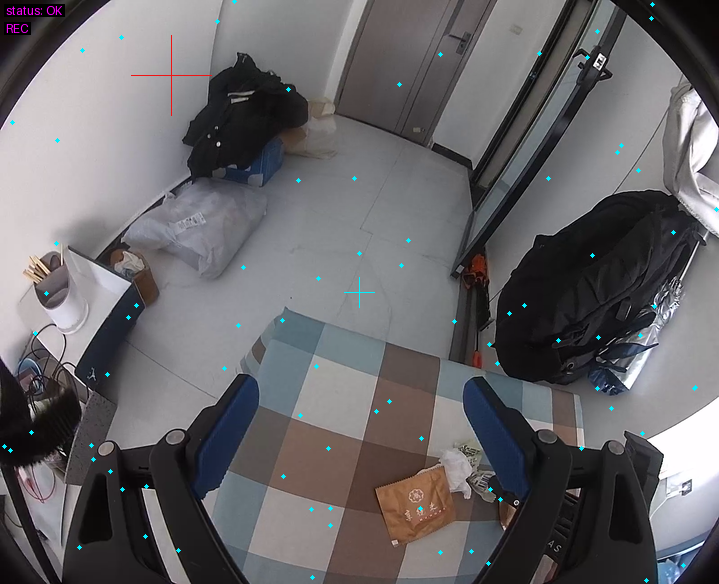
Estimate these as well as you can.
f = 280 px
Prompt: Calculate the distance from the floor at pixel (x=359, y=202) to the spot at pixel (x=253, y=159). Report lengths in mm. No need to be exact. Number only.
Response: 522

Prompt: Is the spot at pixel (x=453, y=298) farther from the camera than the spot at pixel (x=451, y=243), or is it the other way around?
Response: spot at pixel (x=451, y=243)

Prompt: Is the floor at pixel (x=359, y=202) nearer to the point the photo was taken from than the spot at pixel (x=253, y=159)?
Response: no

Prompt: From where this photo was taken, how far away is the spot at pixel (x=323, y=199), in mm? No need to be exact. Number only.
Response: 1116

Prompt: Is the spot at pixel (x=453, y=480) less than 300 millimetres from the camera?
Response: yes

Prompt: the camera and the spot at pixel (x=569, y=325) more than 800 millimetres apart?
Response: no

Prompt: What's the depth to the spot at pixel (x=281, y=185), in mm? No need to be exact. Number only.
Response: 1097

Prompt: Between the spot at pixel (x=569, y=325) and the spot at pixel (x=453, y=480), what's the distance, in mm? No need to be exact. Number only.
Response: 323

